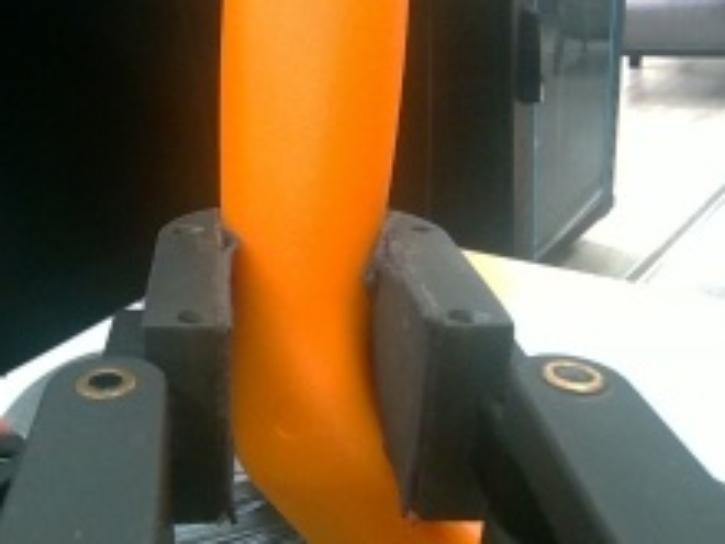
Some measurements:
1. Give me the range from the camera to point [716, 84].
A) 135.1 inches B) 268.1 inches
A
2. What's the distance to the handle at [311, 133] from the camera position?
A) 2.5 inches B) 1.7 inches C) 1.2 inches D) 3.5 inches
D
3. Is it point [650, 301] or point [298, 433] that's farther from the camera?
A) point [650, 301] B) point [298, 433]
A
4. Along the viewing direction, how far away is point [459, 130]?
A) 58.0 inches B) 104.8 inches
A
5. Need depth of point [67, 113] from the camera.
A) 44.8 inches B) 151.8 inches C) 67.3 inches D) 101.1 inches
A
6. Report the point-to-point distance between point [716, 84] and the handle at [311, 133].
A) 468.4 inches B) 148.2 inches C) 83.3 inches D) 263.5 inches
B
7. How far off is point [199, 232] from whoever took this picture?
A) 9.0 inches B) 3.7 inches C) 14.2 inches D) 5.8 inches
B
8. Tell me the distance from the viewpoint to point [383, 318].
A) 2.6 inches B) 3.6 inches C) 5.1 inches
B
